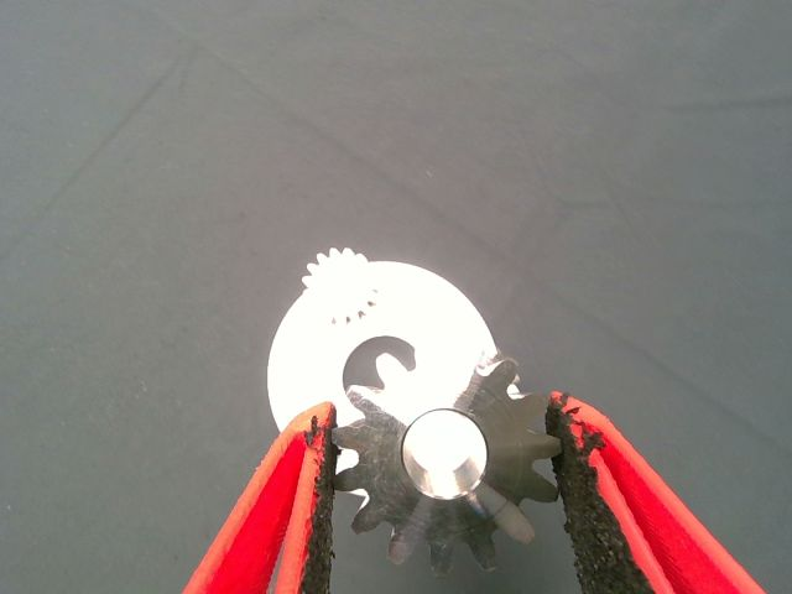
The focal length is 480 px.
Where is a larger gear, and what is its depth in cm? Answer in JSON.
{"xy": [443, 512], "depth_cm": 8.2}
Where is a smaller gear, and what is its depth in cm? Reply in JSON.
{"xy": [339, 284], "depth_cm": 26.9}
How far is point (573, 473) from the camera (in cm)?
8.2
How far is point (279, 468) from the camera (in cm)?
7.4
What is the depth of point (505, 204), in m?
0.31
